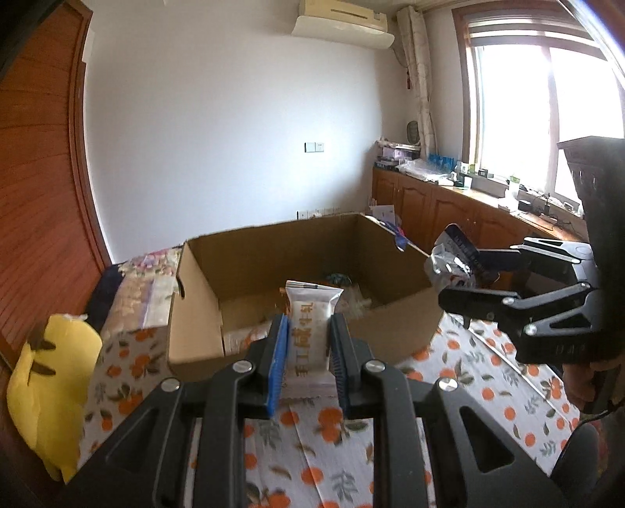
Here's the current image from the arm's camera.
Q1. need distance pixel [344, 197] to pixel [441, 143]
Use centimetres. Number only.
A1. 104

Q2. Checking: how far is pixel [234, 171] from my camera right now, in centimetres? Number only.
A2. 174

Q3. How much distance separates the camera from pixel [344, 197], in centimetres? Number only.
A3. 217

